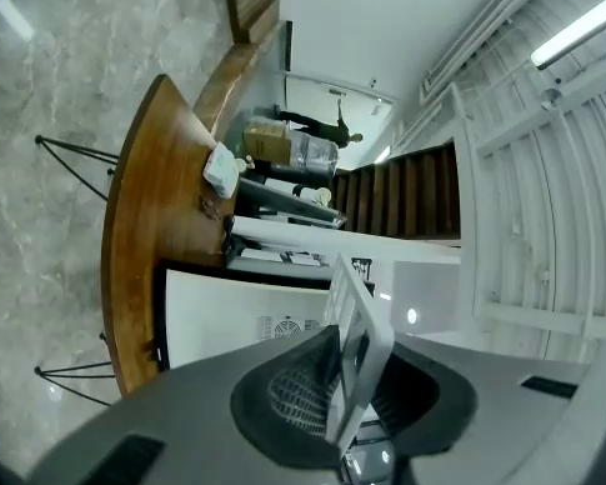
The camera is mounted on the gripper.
**Question:** does point x=476, y=323 exceed 0.98 m in distance from the camera
Write 1 for yes and 0 for no.
**Answer:** 1

**Question:** distance from camera to point x=409, y=188?
**Answer:** 2.33 m

**Question:** Which is further into the scene, point x=288, y=169 or point x=261, y=123?
**Answer:** point x=288, y=169

